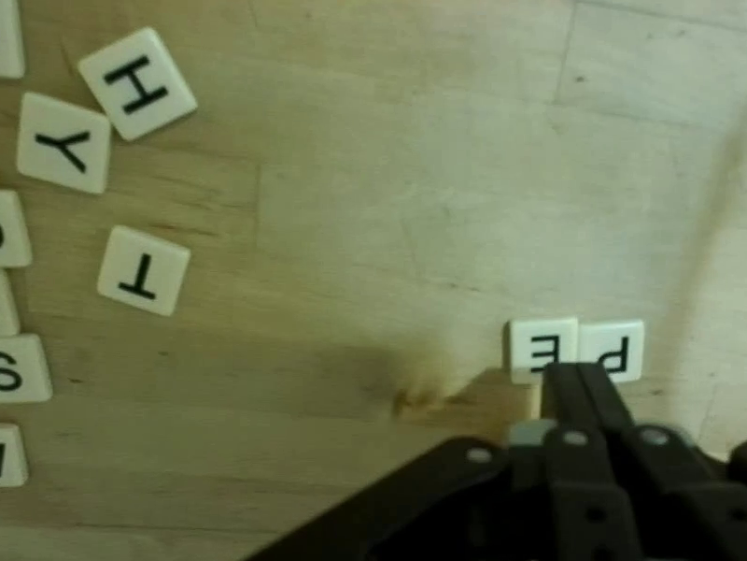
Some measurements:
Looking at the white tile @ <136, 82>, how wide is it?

0.019 m.

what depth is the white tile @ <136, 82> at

0.152 m.

